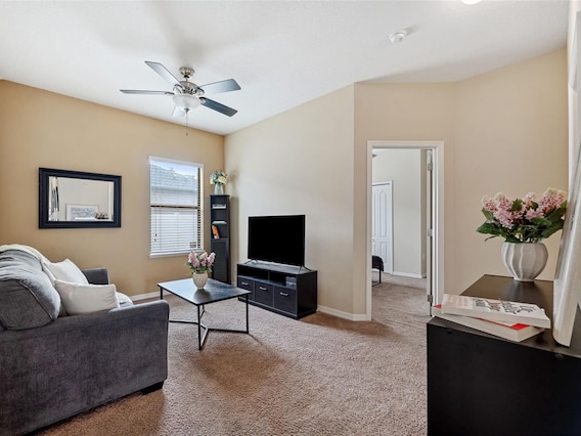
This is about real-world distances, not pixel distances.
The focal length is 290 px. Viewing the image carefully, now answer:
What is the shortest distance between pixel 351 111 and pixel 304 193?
122cm

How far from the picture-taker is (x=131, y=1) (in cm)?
211

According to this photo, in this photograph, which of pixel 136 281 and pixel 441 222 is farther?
pixel 136 281

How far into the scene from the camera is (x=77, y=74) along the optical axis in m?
3.12

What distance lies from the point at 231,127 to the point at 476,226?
12.8ft

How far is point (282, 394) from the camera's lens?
6.71ft

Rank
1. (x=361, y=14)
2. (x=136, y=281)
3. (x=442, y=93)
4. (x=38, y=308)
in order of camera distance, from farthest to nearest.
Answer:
(x=136, y=281) > (x=442, y=93) > (x=361, y=14) > (x=38, y=308)

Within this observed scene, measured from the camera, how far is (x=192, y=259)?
124 inches

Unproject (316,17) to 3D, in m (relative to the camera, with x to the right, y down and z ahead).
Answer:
(0.20, -1.59, 2.32)

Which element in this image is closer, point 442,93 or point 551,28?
point 551,28

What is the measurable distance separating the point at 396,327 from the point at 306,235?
1548mm

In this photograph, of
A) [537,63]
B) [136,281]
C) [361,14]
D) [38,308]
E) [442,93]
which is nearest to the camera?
[38,308]

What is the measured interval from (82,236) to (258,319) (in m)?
2.59

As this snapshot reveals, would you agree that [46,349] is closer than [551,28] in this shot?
Yes

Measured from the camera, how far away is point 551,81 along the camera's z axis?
9.32 ft

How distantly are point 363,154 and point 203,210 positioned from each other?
10.0ft

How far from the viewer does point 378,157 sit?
6.99 metres

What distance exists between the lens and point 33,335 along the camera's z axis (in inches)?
61.7

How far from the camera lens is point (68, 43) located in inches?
101

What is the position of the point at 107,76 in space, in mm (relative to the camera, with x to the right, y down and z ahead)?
(-2052, -1590, 3184)

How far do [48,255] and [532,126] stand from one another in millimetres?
5571

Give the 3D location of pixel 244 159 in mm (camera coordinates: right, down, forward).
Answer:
(-800, -1026, 5042)

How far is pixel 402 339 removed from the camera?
3.01 meters
